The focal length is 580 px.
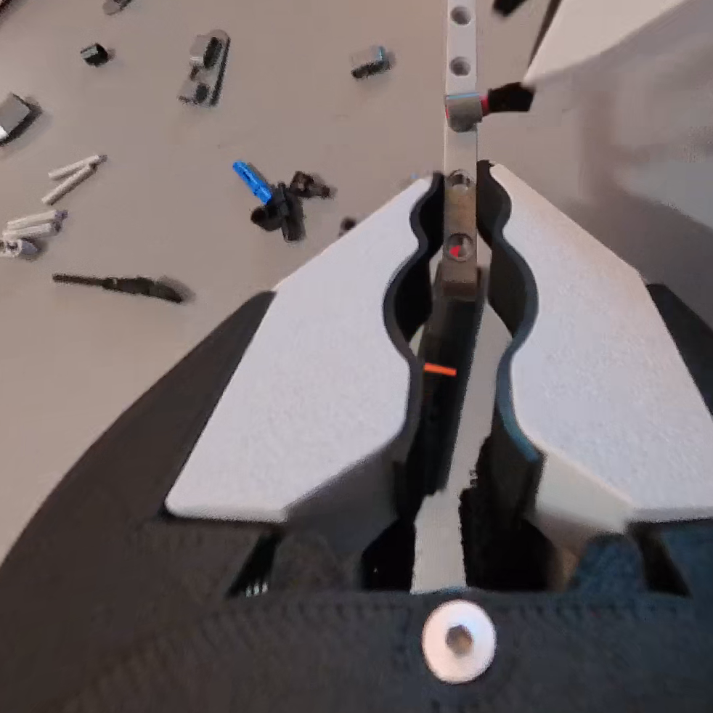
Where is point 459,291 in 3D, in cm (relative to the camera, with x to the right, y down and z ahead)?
(2.4, -1.5, 13.2)

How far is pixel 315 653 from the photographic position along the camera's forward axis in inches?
2.20

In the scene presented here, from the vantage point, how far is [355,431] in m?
0.076

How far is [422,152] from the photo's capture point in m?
0.206

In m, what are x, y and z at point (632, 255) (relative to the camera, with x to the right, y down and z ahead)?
(0.090, -0.032, 0.174)

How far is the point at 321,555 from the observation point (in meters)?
0.065

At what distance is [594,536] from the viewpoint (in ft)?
0.221

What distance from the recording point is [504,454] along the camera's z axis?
0.077 metres

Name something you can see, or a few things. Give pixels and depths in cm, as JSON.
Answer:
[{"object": "grey holed beam", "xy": [461, 59], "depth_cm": 13.6}]

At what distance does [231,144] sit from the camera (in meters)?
0.238

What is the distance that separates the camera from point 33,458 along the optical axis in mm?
245
